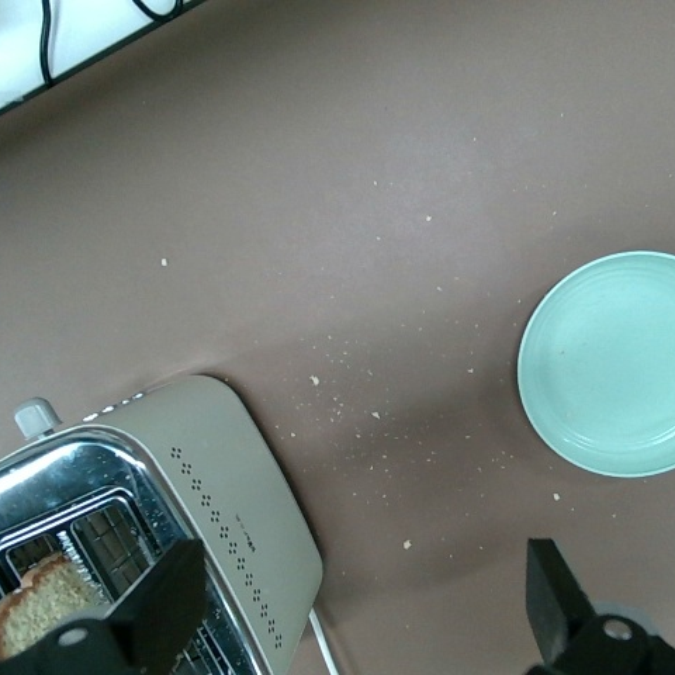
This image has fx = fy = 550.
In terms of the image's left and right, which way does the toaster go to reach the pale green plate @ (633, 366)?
Right
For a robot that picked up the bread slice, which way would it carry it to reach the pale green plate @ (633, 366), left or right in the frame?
Right
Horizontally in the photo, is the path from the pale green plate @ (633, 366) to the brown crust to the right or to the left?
Left
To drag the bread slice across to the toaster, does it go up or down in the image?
Up
